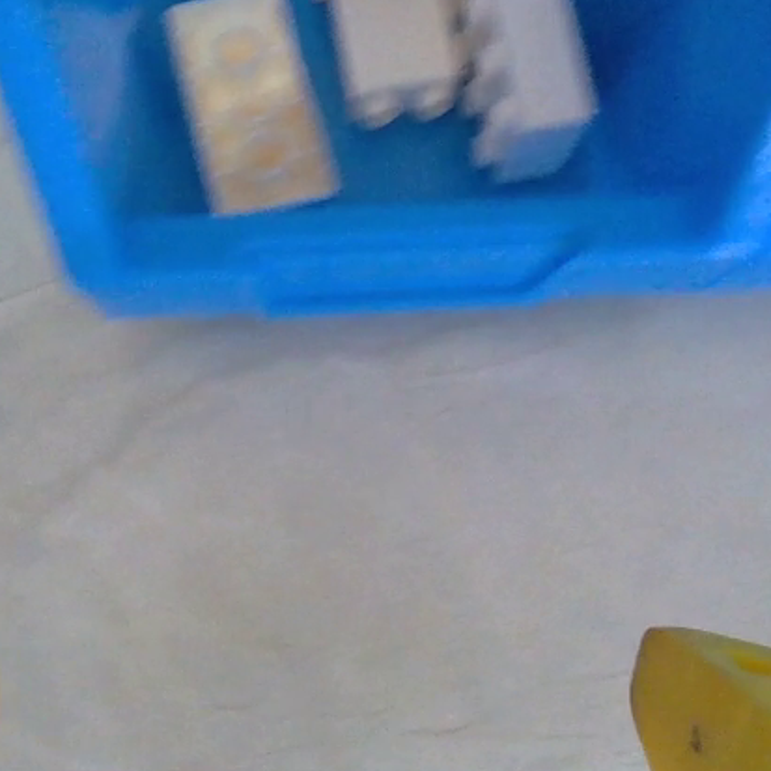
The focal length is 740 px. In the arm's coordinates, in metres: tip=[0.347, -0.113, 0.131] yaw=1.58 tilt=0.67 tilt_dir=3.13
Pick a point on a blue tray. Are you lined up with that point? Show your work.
Blue tray: pixel (753, 64)
Going straight down, the gripper lands at: (304, 608)
Offset right in the image ~ 0.090 m
Offset up in the image ~ 0.109 m
Image right, in the arm's axes = (cos(yaw), sin(yaw)) = (cos(1.58), sin(1.58)) = (-0.009, 1.000)
Image up, in the arm's axes = (-sin(yaw), cos(yaw)) = (-1.000, -0.009)
Move = offset right * image right + offset up * image up = 0.090 * (-0.009, 1.000) + 0.109 * (-1.000, -0.009) = (-0.110, 0.089) m
New position = tip + move = (0.347, -0.113) + (-0.110, 0.089) = (0.237, -0.024) m
Length of the move = sqrt((-0.110)**2 + 0.089**2) = 0.141 m
Lined up (within 0.02 m)? 0.141 >= 0.02, so no
